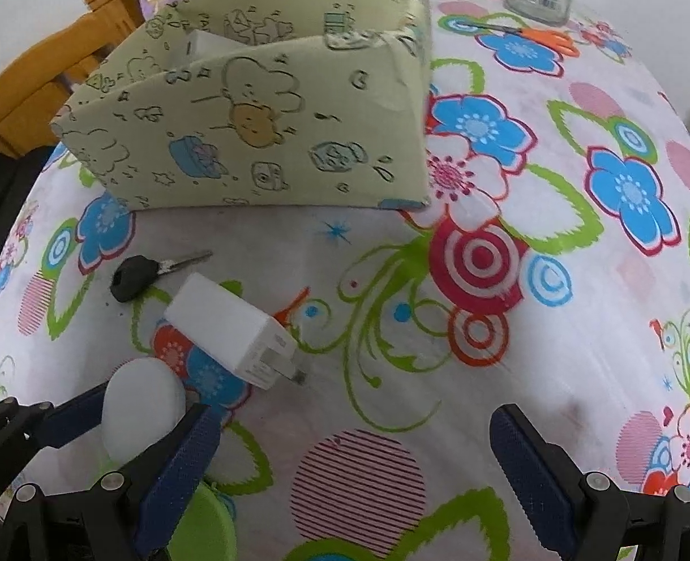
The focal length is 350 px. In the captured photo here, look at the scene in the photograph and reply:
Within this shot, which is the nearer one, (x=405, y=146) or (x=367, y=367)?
(x=405, y=146)

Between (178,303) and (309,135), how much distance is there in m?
0.087

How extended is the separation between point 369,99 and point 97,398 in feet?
0.588

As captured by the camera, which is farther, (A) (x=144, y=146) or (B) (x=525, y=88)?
(B) (x=525, y=88)

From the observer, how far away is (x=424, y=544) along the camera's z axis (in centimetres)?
11.3

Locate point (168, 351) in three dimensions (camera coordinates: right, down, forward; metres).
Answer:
(-0.095, 0.036, 0.168)

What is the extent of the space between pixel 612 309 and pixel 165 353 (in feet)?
0.778

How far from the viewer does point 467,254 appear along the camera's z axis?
16.4 cm

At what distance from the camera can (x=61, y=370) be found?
0.176 metres

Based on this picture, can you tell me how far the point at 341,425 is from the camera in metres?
0.140

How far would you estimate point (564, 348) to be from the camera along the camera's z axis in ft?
0.450

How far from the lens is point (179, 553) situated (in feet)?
0.378

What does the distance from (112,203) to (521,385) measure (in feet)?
0.981

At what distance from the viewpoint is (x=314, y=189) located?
16.5 centimetres

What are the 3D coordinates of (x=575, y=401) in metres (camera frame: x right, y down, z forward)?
(0.105, 0.053, 0.126)

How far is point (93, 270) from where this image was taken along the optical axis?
204mm

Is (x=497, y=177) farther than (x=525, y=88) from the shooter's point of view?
No

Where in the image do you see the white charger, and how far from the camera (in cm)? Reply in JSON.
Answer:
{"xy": [232, 328], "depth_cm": 12.6}
